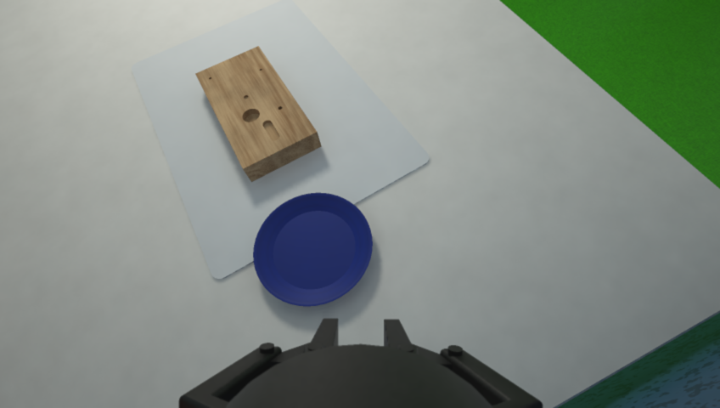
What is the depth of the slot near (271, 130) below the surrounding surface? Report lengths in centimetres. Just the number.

0.5

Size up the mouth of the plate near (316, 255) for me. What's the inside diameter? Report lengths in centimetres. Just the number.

13.7

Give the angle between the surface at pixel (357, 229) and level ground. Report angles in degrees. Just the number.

27

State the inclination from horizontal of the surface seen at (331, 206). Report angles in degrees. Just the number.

27

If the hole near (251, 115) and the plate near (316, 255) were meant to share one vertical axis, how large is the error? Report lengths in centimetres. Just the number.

21.2

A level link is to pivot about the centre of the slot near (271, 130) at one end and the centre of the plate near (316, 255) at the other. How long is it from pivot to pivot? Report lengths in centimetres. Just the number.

17.3

